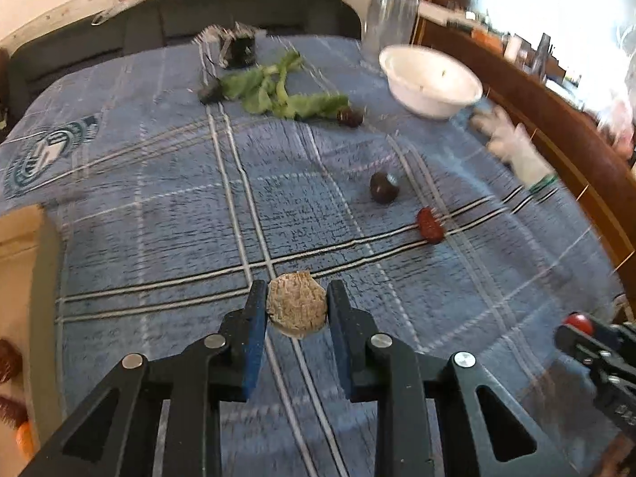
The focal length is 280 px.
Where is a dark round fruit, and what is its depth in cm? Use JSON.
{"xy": [384, 188], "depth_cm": 21.0}
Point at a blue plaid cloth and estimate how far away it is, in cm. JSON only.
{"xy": [165, 228], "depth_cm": 18.2}
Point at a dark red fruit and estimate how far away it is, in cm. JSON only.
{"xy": [350, 117], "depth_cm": 28.2}
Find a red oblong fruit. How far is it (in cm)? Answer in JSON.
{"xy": [431, 225], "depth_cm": 18.7}
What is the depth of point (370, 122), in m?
0.29
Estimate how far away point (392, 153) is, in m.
0.24
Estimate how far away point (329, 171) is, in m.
0.23
